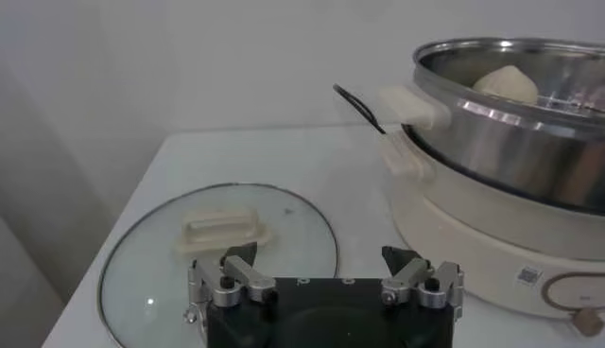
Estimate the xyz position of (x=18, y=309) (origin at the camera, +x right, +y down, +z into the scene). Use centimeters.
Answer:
(-55.1, 25.9, 59.5)

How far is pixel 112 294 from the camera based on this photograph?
33.5cm

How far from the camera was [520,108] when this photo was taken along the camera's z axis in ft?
0.806

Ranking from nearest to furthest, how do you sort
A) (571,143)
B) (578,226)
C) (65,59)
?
(571,143), (578,226), (65,59)

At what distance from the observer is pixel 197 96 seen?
0.622 m

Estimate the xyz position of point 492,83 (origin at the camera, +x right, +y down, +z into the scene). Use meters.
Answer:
(0.235, -0.114, 0.385)

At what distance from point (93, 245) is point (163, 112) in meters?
0.434

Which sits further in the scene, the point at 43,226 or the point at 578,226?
the point at 43,226

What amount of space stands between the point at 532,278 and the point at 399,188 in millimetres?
168

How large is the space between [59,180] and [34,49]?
27.9 centimetres

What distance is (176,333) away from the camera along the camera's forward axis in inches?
11.96

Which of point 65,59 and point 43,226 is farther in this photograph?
point 43,226

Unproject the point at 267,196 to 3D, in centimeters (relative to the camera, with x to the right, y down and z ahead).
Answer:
(-5.8, 3.2, 48.4)

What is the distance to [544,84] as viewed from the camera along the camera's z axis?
419mm

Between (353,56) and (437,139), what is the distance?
0.363m

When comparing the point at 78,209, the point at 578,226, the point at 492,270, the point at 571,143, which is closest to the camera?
the point at 571,143

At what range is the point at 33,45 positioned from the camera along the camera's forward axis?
1.769 feet

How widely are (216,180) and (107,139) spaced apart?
12.02 inches

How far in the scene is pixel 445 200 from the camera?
1.070 ft

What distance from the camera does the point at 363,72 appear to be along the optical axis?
63.1cm

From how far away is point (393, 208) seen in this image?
17.63 inches

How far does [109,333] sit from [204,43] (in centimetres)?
47.9

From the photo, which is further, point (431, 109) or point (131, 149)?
point (131, 149)
